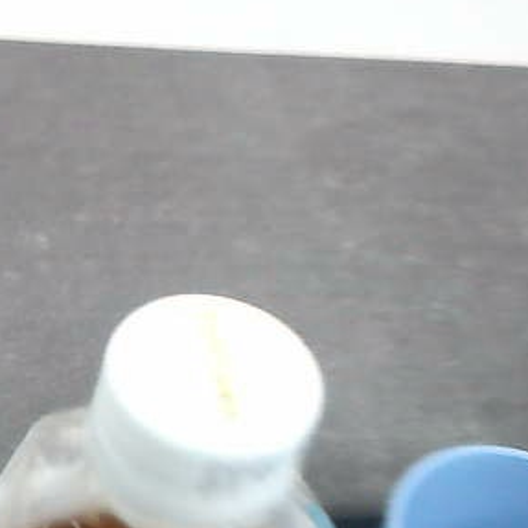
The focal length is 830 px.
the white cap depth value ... 4 inches
